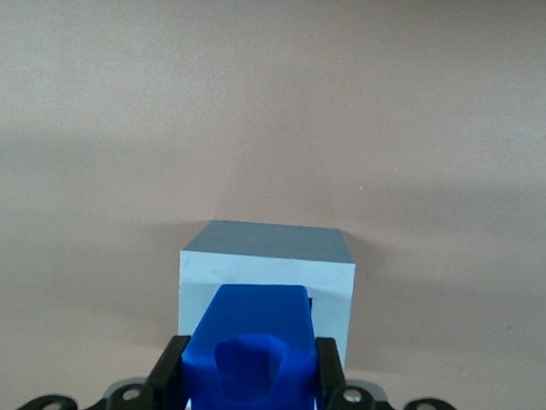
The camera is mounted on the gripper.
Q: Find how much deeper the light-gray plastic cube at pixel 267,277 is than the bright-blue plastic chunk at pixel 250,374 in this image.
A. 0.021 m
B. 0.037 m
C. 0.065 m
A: C. 0.065 m
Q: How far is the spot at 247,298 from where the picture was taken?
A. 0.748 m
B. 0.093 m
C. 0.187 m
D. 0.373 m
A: C. 0.187 m
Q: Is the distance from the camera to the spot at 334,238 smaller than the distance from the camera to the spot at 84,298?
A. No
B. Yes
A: B. Yes
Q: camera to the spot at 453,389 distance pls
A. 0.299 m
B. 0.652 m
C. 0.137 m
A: A. 0.299 m
